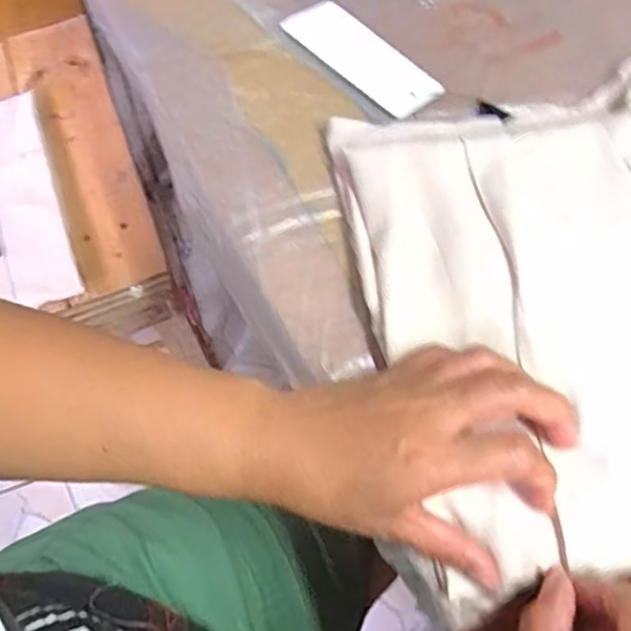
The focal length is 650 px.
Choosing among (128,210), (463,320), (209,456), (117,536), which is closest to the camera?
(209,456)

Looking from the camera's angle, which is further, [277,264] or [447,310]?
[277,264]

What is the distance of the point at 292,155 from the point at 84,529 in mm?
284

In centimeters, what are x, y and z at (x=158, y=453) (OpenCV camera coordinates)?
(-6.8, 5.9, 28.2)

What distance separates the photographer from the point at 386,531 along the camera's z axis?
0.293 m

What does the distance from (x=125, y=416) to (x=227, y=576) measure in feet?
0.627

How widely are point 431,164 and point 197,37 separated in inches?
7.98

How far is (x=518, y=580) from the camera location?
0.965 feet

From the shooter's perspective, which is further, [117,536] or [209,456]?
[117,536]

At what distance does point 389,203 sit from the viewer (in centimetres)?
36.1

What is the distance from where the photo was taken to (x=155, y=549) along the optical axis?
42.6cm

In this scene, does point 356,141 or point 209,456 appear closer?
point 209,456

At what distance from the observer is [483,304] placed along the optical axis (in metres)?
0.332

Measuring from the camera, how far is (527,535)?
29.6 cm

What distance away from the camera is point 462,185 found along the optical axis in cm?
36.2

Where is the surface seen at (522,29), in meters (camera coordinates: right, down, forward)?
(0.148, -0.205, 0.457)

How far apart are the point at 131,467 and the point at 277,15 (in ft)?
1.122

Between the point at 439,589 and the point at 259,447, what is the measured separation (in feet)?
0.344

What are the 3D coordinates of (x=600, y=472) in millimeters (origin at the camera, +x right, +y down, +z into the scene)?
(130, 71, 304)

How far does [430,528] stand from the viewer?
29.2 centimetres

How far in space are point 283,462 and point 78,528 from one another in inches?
9.01

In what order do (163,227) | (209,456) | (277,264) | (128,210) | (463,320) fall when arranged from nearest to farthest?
1. (209,456)
2. (463,320)
3. (277,264)
4. (128,210)
5. (163,227)

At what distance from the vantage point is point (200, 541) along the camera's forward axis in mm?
437
